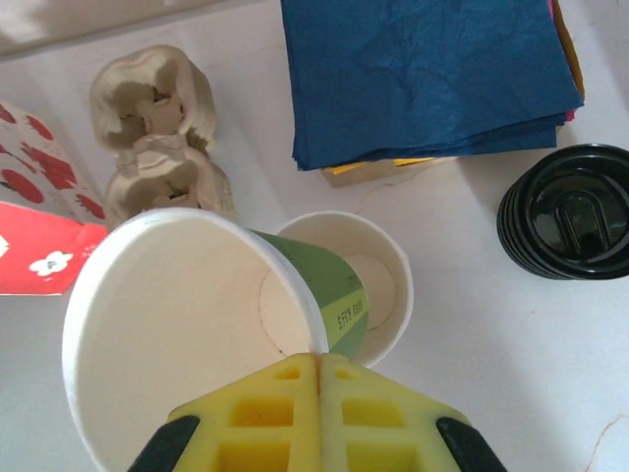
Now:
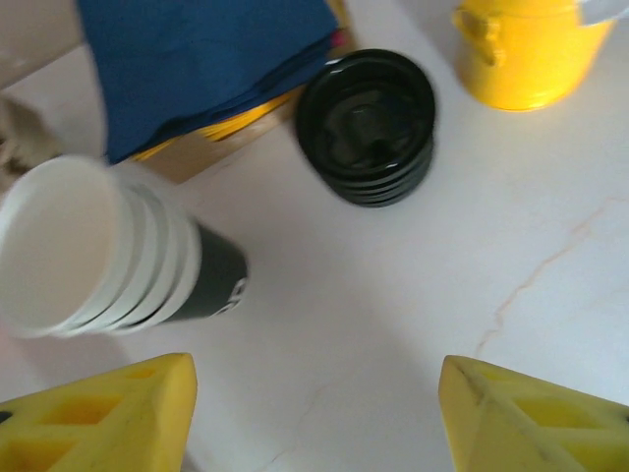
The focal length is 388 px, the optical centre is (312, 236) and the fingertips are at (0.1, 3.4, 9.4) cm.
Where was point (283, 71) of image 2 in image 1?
[505, 131]
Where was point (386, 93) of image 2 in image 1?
[609, 188]
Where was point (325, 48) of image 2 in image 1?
[556, 123]
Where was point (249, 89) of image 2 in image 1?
[463, 138]
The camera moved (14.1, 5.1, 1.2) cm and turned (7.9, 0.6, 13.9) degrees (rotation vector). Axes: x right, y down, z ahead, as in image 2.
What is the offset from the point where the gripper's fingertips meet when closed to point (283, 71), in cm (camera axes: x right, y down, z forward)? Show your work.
Same point in image 1: (505, 131)
Lens distortion: small
With the camera's turn undone = (505, 131) rotated by (-7.9, -0.6, -13.9) degrees = (470, 146)
Disparity in x = 470 - 283 = 187 px
Pixels from centre = 470 - 312 = 158 px
Depth = (focal length * move right - pixels from centre * move ahead) / disparity = (388 * 14.1 - 158 * 1.2) / 187 = (5470.8 - 189.6) / 187 = 5281.2 / 187 = 28.2 cm
Right of the camera = (x - centre x) * depth / focal length = (283 - 312) * 28.2 / 388 = -2.1 cm
Down from the camera = (y - centre y) * depth / focal length = (71 - 236) * 28.2 / 388 = -12.0 cm
Offset = (right, down, depth) - fingertips = (-2.1, -12.0, 28.2) - (0.1, 3.4, 9.4) = (-2.2, -15.4, 18.8) cm
Between the fingers? no
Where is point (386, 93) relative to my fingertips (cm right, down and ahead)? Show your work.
Same point in image 1: (609, 188)
Lens distortion: small
With the camera's turn undone = (609, 188) rotated by (-7.9, -0.6, -13.9) degrees = (584, 174)
Disparity in x = 584 - 386 = 198 px
Pixels from centre = 584 - 312 = 272 px
Depth = (focal length * move right - pixels from centre * move ahead) / disparity = (388 * 14.1 - 272 * 1.2) / 198 = (5470.8 - 326.4) / 198 = 5144.4 / 198 = 26.0 cm
Right of the camera = (x - centre x) * depth / focal length = (386 - 312) * 26.0 / 388 = 5.0 cm
Down from the camera = (y - centre y) * depth / focal length = (93 - 236) * 26.0 / 388 = -9.6 cm
Offset = (right, down, depth) - fingertips = (5.0, -9.6, 26.0) - (0.1, 3.4, 9.4) = (4.9, -13.0, 16.6) cm
Between the fingers? no
